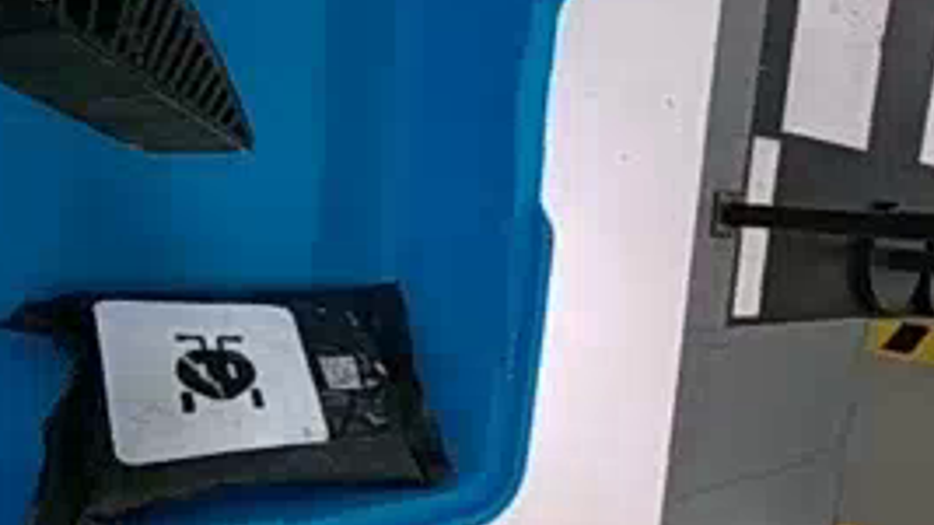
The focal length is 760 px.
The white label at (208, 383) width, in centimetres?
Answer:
It measures about 6.3 cm.
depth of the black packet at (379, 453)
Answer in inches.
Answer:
10.7 in from the camera.
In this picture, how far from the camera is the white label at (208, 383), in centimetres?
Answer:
24.2 cm or so.
